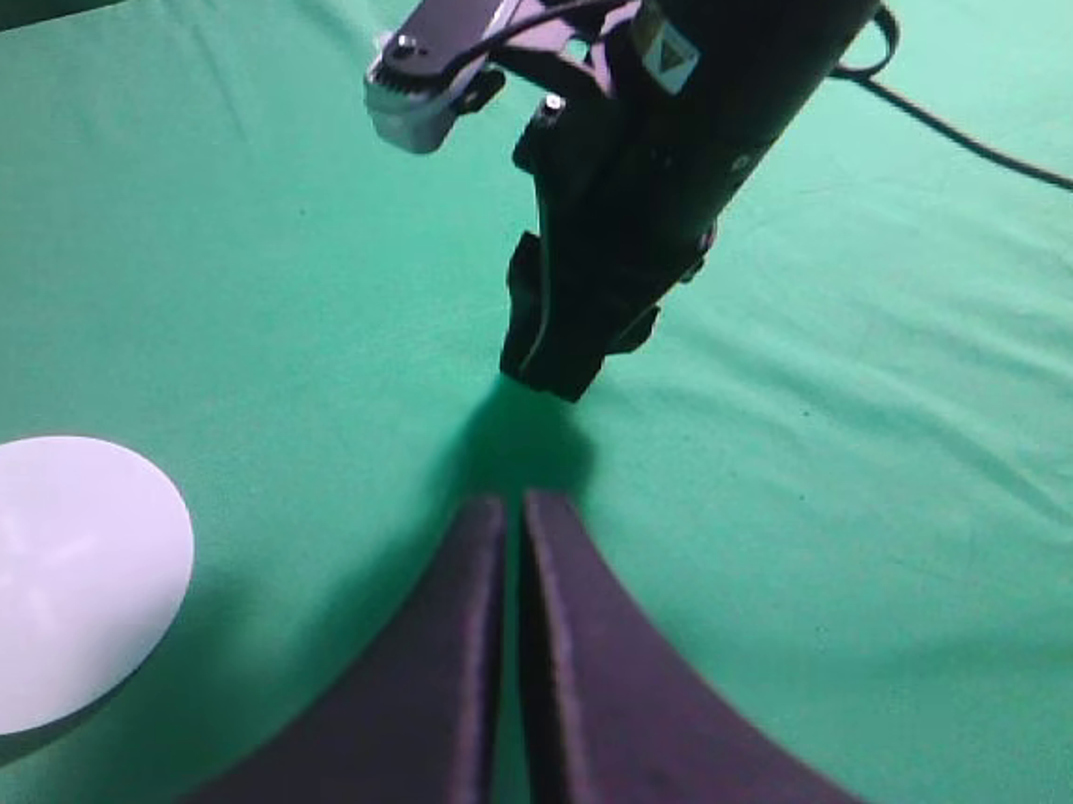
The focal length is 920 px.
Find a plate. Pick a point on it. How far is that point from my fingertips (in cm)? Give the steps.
Where the fingertips would meet: at (518, 563), depth ≈ 12.0 cm
Plate: at (32, 581), depth ≈ 34.7 cm
Ahead = object depth - fingertip depth = 34.7 - 12.0 = 22.7 cm
Right of the fingertips ≈ -17.7 cm
Down from the fingertips ≈ 6.6 cm
Distance = √(ahead² + right² + down²) = √(22.7² + (-17.7)² + 6.6²) = 29.5 cm
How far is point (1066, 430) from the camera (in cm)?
38.4
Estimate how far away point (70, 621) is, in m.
0.338
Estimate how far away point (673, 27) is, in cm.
23.5
